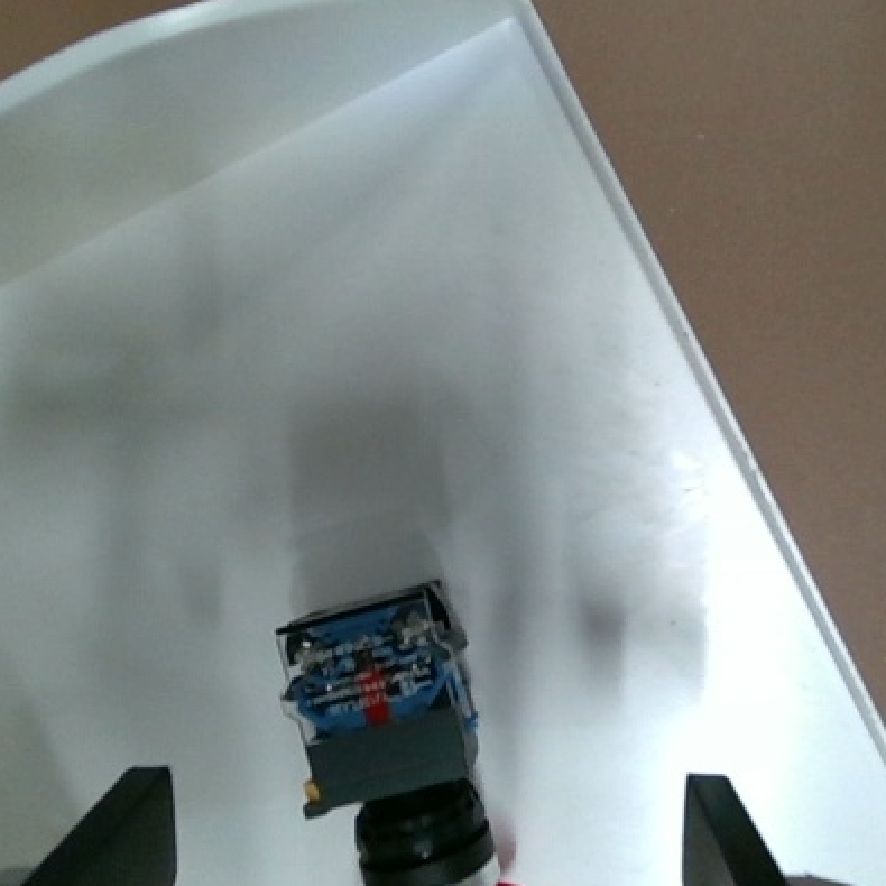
Q1. How far to the left or right of where the gripper is pointing is the button near (389, 790)?
A1. 11 mm to the left

Q2. How far ahead of the fingertips, along the gripper's axis, is the button near (389, 790)?
A2. roughly 17 mm

